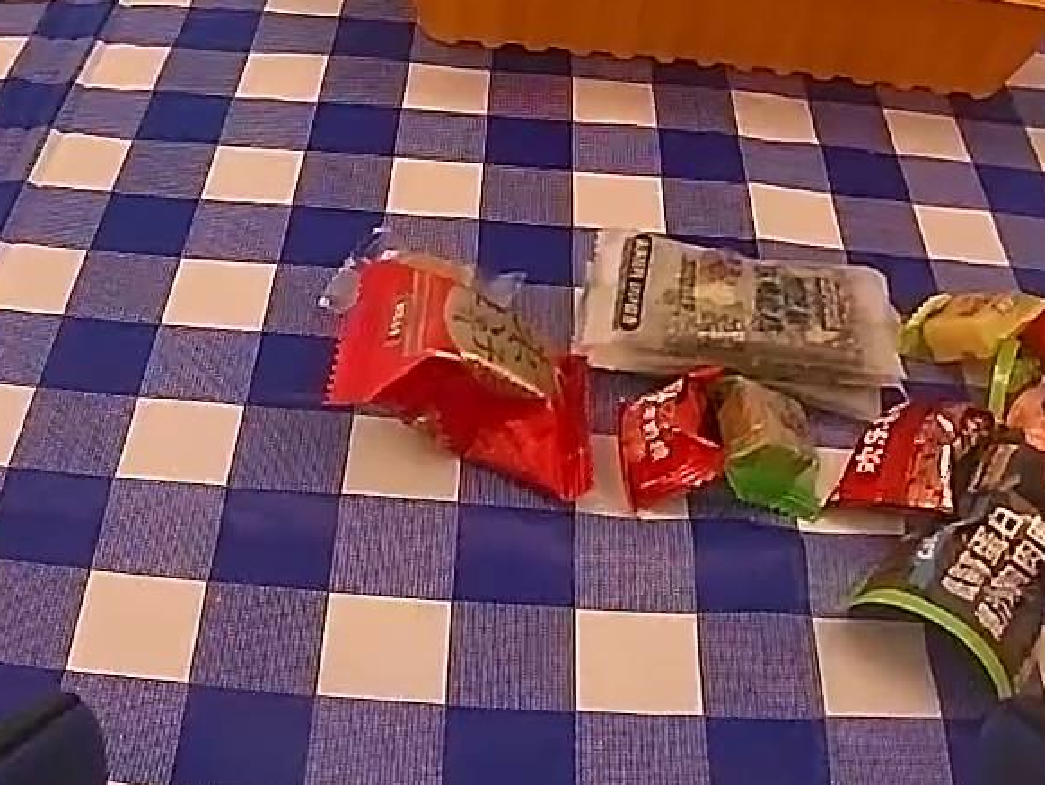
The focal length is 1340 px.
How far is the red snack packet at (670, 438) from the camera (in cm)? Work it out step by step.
Actual span ≈ 2.8 cm
Opposite edges: (667, 383), (674, 496)
Span in the image = sqrt((674 - 667)^2 + (496 - 383)^2) = 113 px
Distance from the camera = focal length * actual span / span in the image = 1340 * 2.8 / 113 = 33.2 cm
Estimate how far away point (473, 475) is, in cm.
33.0
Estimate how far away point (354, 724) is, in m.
0.279
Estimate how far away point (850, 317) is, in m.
0.355
